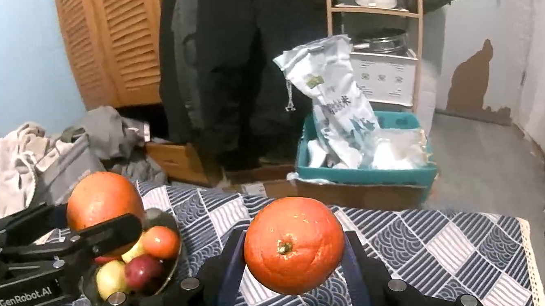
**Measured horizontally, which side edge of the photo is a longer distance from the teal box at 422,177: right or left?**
Left

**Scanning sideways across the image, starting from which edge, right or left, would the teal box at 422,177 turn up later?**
Left

